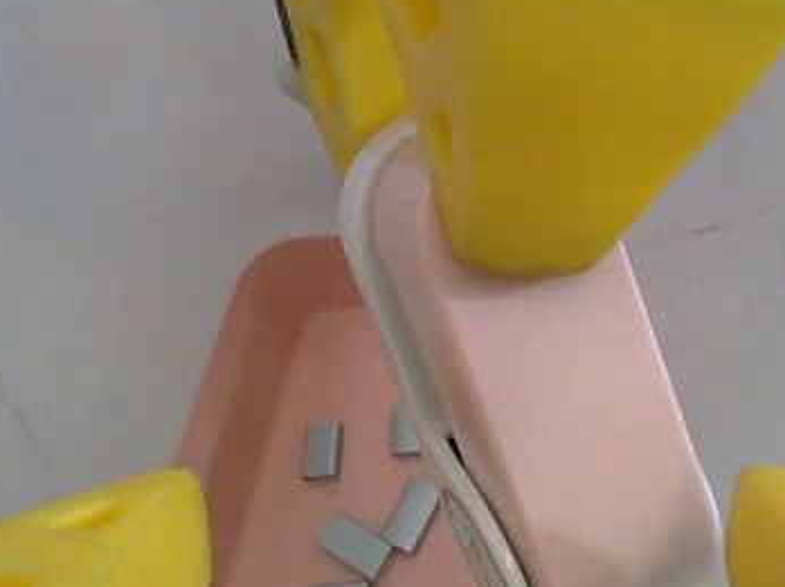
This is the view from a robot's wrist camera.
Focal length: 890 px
Q1. Would you need to slide right to line up with the pink tray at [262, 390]?
A1. no

Q2. Would you need to slide right to line up with the stapler?
A2. yes

Q3. how much up/down does the arm need to go, in the gripper frame, to face the stapler straight on
A3. About 0.3 inches up.

Q4. Could you estimate how far the stapler is from the camera?
A4. Close to 3.7 inches.

